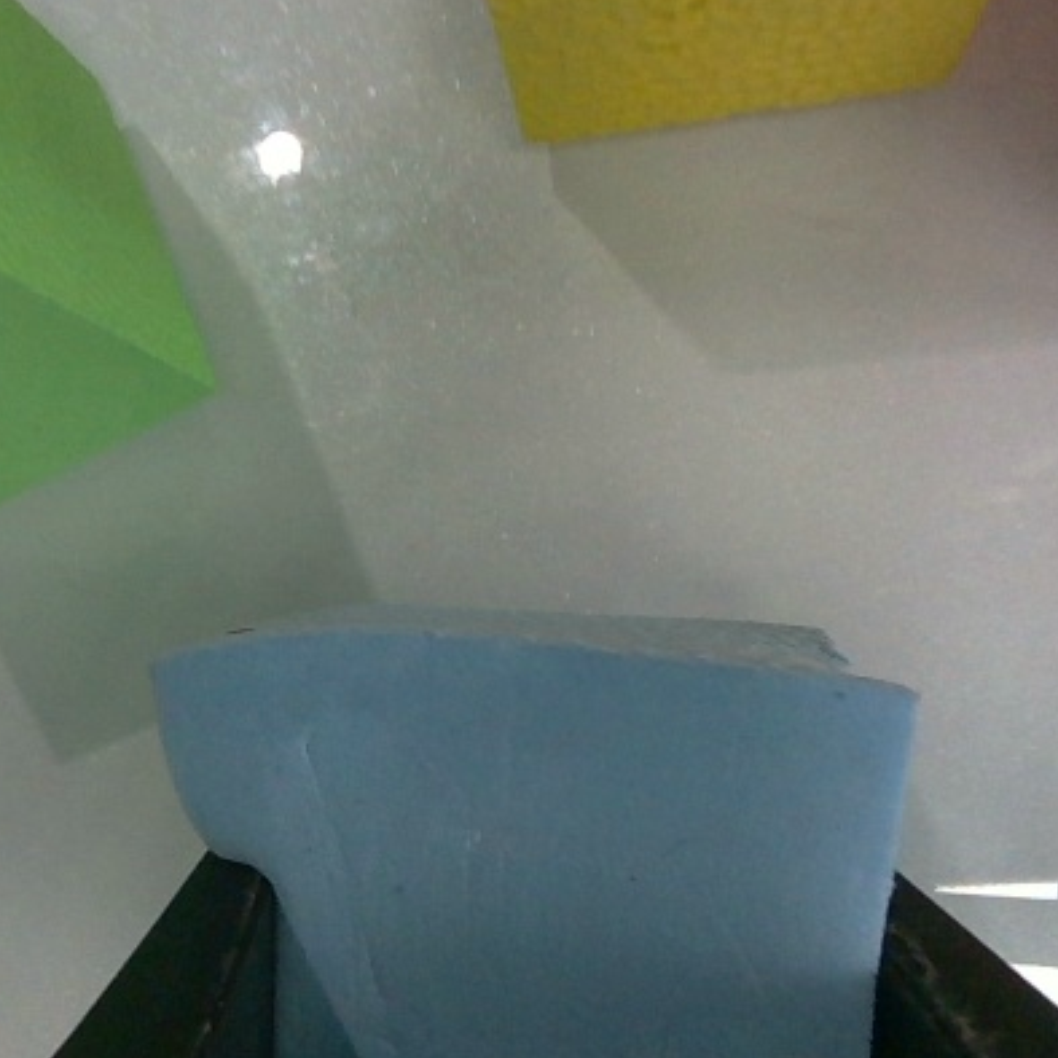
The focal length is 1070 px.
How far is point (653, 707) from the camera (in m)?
0.076
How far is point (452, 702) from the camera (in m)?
0.079
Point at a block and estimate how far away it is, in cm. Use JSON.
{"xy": [640, 20], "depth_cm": 13.4}
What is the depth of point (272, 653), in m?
0.083
